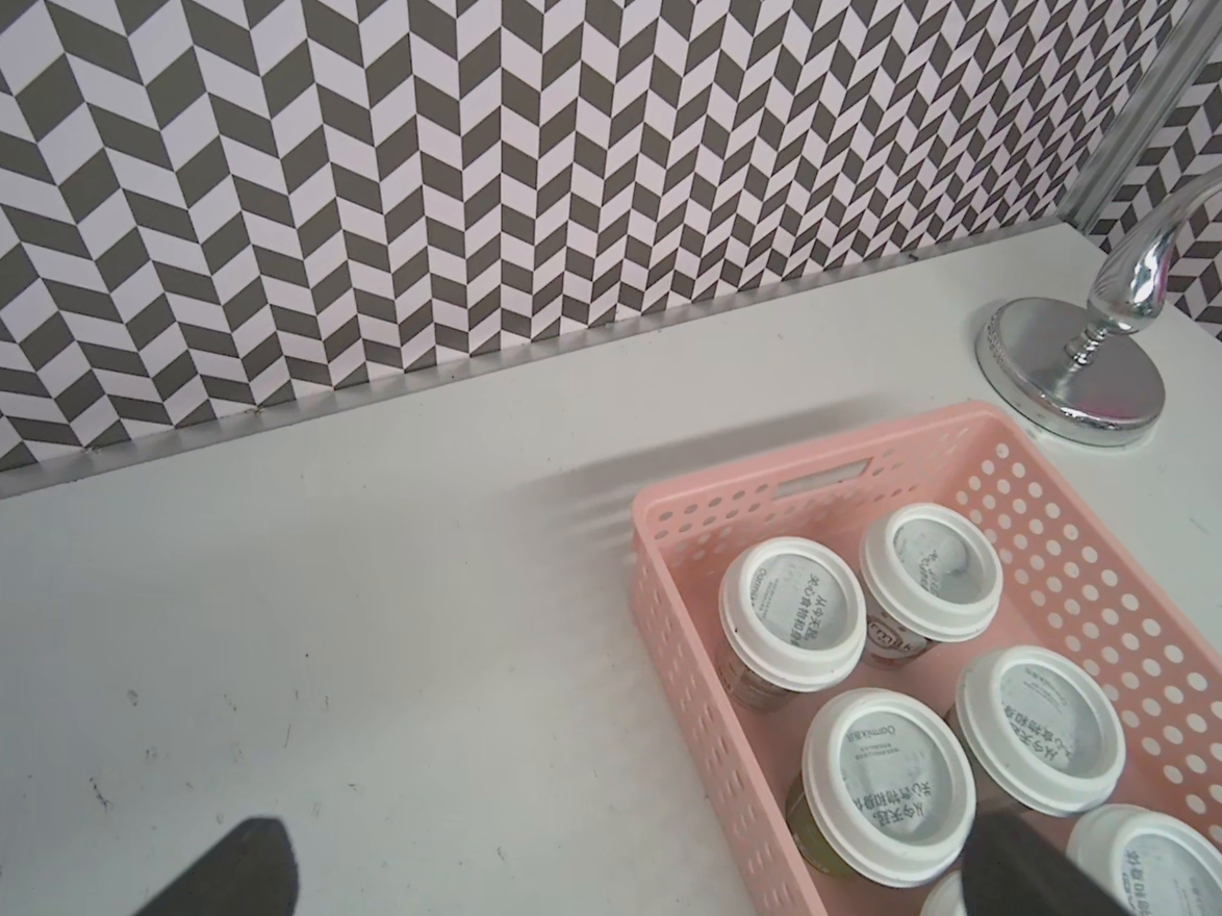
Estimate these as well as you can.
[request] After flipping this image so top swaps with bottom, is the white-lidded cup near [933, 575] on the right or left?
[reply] Right
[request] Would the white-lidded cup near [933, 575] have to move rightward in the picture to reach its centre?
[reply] No
